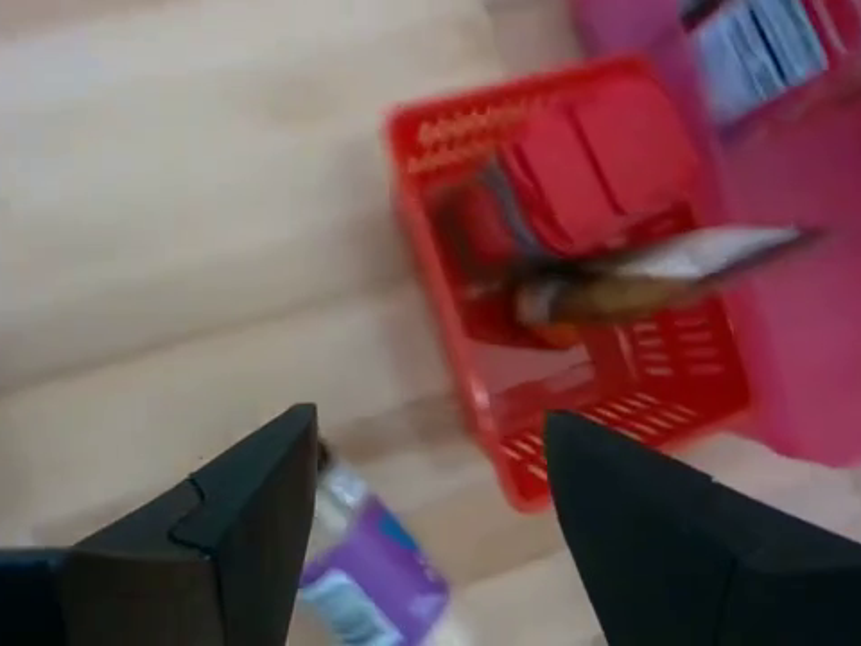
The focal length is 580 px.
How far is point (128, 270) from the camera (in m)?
0.240
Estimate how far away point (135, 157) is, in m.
0.242
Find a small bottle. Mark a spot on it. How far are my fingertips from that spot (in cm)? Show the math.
Where the fingertips would meet: pixel (433, 430), depth ~ 11.0 cm
Small bottle: pixel (372, 589), depth ~ 20.7 cm
Ahead = object depth - fingertip depth = 20.7 - 11.0 = 9.7 cm
Right of the fingertips ~ -1.3 cm
Down from the fingertips ~ 7.4 cm
Total distance = sqrt(ahead**2 + right**2 + down**2) = sqrt(9.7**2 + (-1.3)**2 + 7.4**2) = 12.3 cm
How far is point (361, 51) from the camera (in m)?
0.263
